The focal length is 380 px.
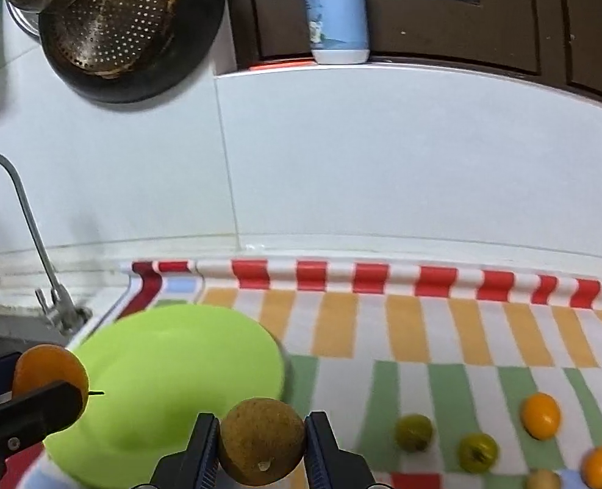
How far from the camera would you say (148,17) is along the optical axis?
296 mm

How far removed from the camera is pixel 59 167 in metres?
0.427

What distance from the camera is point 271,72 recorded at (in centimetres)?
35.5

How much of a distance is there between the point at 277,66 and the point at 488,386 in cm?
36.6

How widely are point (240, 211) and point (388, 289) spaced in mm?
190

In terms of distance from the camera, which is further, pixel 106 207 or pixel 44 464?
pixel 106 207

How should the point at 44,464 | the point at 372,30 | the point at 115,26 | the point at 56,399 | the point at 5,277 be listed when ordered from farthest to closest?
1. the point at 5,277
2. the point at 372,30
3. the point at 115,26
4. the point at 44,464
5. the point at 56,399

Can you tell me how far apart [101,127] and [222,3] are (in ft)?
0.675

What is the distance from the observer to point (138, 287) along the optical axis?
464 mm

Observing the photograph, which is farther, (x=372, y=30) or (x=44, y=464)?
(x=372, y=30)

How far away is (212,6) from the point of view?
31.4cm

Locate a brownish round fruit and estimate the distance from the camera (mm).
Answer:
(262, 439), 93 mm

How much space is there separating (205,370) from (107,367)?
103 mm

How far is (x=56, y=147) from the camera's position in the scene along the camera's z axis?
0.413m

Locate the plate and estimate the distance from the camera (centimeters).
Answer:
(164,372), 30.8 centimeters

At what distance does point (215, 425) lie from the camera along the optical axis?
0.102 meters

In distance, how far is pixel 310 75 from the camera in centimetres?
35.2

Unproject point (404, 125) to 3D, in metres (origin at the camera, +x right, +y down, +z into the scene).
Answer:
(0.105, -0.124, 0.361)

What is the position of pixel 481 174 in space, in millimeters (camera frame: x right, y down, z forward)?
(192, -83, 367)
